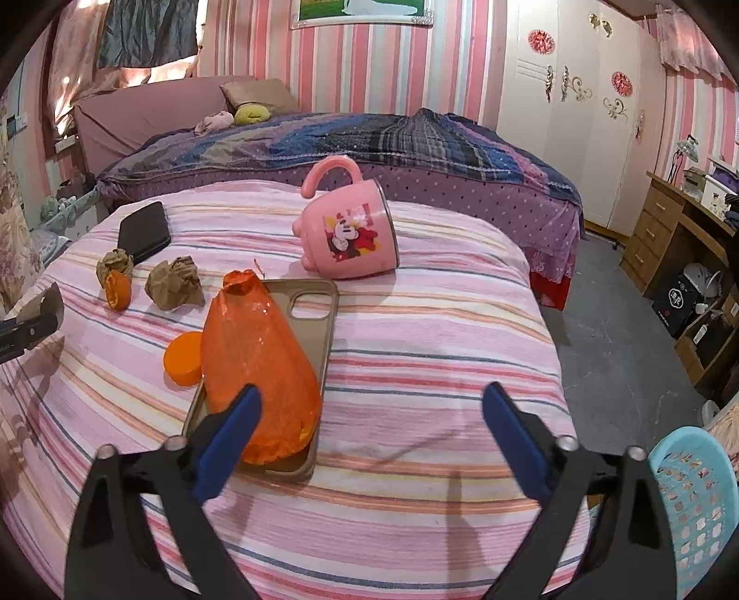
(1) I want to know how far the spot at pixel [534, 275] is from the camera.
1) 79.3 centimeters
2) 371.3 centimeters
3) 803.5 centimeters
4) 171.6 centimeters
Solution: 1
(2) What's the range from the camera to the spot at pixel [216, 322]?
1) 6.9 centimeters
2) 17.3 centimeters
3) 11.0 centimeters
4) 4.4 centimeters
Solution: 2
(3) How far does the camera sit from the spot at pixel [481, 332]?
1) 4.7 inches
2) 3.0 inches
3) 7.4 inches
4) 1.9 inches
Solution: 3
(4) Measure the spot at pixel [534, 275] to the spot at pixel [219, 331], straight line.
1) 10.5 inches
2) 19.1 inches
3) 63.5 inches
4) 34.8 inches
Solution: 4
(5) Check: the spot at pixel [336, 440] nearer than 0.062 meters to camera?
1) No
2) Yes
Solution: 1
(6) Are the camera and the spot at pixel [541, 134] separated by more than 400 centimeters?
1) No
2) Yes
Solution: 1
